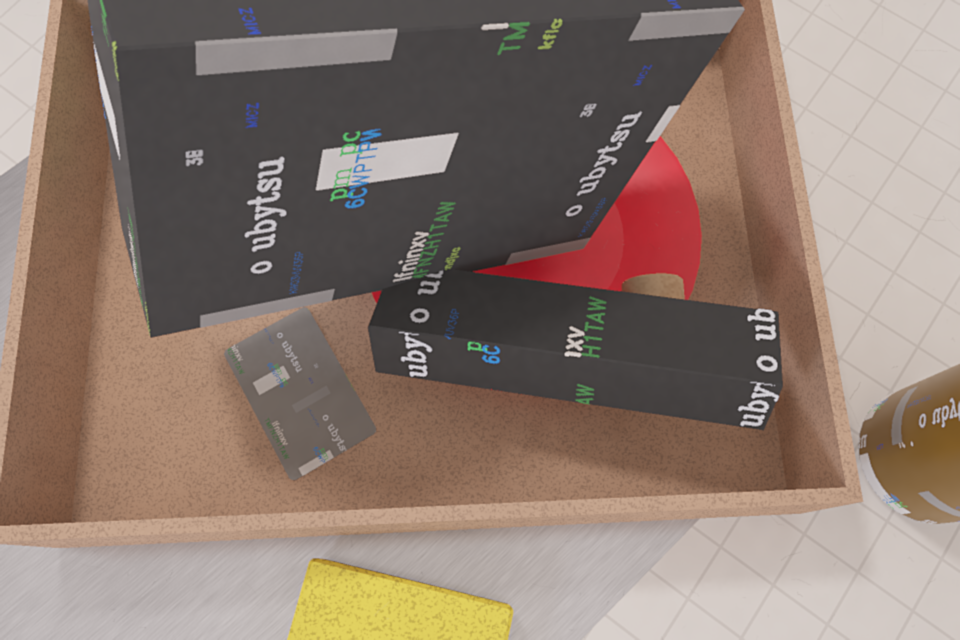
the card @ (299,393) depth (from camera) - 459 millimeters
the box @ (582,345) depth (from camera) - 374 millimeters
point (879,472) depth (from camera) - 431 millimeters
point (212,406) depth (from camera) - 457 millimeters
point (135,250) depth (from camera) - 321 millimeters
